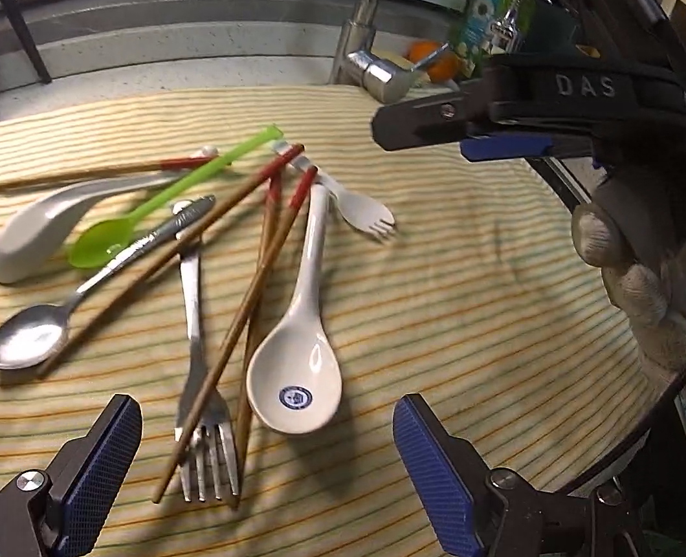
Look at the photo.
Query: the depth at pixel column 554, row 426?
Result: about 20.4 cm
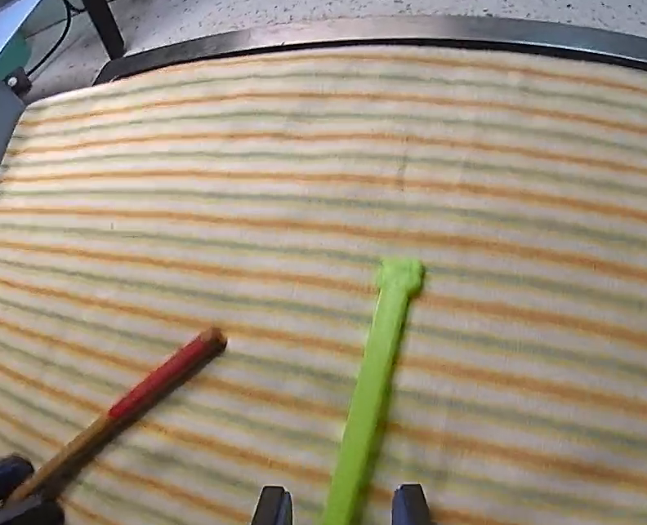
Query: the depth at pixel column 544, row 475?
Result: about 10.5 cm
